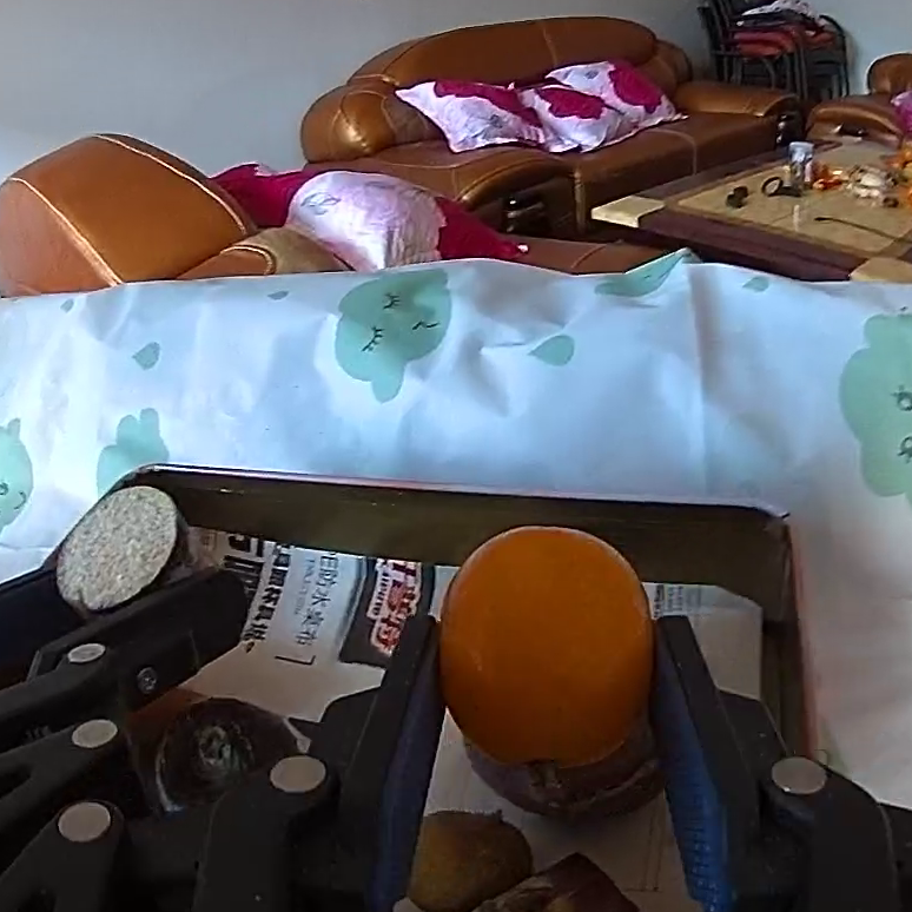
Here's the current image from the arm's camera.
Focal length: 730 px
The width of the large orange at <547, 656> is 32mm.
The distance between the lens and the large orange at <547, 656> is 102mm.
